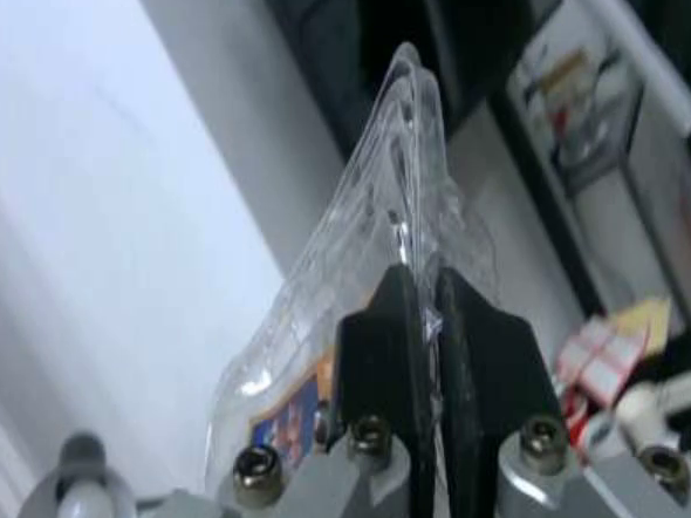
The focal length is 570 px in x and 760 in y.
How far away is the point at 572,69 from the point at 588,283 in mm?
1193

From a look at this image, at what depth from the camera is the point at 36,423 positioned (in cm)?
115.4

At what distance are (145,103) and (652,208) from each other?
1.40 meters

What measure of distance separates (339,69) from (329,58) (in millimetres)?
15

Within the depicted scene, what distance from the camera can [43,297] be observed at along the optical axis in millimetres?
1013

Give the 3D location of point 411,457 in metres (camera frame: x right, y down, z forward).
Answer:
(0.011, 0.024, 0.091)

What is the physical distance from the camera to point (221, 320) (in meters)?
0.81

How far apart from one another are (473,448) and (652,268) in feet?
5.40

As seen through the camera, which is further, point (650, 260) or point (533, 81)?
point (533, 81)

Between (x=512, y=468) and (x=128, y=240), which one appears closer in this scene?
(x=512, y=468)

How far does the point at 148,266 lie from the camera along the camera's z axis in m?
0.86

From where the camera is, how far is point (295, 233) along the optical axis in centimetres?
78.0

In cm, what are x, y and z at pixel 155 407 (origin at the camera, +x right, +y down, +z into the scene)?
(-31.4, 18.5, 95.5)

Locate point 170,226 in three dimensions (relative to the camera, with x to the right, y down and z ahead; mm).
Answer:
(-244, -33, 810)

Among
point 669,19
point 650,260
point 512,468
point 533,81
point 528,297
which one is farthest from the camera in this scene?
point 533,81

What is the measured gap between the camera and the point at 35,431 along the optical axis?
116.3cm

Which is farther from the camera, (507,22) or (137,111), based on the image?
(507,22)

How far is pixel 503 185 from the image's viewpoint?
3.869ft

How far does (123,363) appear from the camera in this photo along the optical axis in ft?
3.16

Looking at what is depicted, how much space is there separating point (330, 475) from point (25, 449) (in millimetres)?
1180

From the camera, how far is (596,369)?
1.09m

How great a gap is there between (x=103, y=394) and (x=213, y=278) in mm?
360

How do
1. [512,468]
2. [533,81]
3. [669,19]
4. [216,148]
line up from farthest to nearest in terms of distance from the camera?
[533,81] > [669,19] > [216,148] > [512,468]
